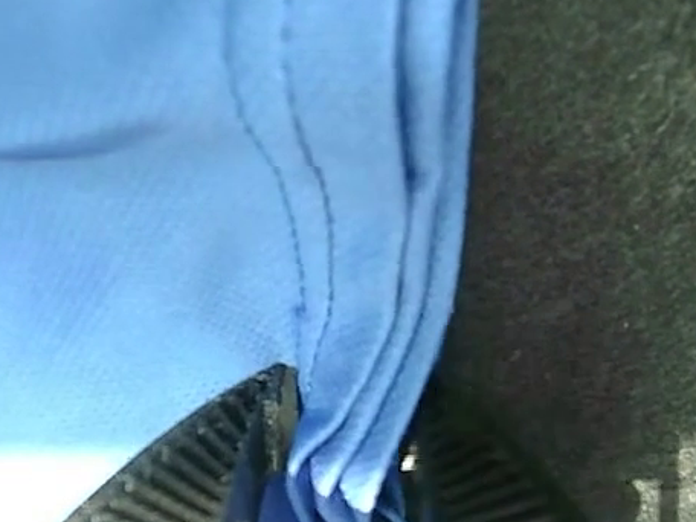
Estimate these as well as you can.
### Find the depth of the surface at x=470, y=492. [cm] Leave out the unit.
9.6

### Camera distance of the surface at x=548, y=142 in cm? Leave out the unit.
10.1

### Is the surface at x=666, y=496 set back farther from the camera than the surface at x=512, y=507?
yes

